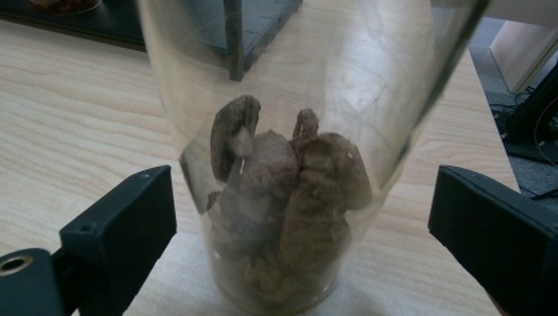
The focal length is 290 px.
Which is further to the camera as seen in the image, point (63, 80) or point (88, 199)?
point (63, 80)

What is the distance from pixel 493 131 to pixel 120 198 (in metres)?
0.230

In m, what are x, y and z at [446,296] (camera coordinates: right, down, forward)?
(0.071, 0.059, 0.122)

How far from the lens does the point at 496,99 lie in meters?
1.432

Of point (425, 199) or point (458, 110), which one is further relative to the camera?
point (458, 110)

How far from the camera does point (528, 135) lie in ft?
3.852

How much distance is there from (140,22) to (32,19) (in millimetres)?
102

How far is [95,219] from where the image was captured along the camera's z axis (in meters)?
0.064

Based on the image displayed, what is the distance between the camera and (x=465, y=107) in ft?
0.718

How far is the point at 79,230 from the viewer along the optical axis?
0.197ft

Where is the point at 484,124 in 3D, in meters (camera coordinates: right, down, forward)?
(0.146, -0.024, 0.205)

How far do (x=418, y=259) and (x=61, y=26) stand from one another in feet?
1.087

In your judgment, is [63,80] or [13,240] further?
[63,80]

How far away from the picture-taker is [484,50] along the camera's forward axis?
1.786 m

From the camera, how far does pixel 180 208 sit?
144 mm

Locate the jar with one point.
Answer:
(289, 159)

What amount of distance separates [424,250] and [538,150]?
142.1 centimetres

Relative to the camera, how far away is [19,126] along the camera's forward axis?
0.179m
